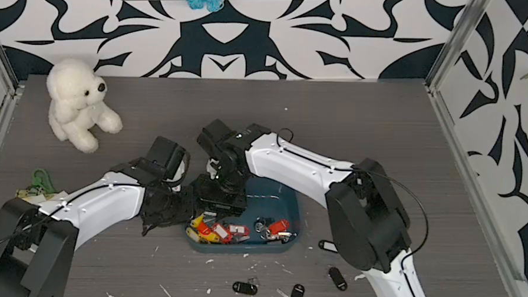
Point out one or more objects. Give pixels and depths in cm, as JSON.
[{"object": "white teddy bear", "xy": [76, 93], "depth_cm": 95.5}]
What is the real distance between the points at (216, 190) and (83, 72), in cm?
39.0
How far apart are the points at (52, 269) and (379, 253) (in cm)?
41.1
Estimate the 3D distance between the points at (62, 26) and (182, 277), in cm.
68.2
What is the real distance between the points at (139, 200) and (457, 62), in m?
0.966
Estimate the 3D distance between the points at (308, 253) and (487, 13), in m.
0.715
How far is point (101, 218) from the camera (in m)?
0.573
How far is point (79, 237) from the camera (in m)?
0.495
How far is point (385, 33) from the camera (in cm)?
115.6
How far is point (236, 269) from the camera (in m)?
0.903
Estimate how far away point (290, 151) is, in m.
0.685
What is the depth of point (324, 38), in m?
1.161
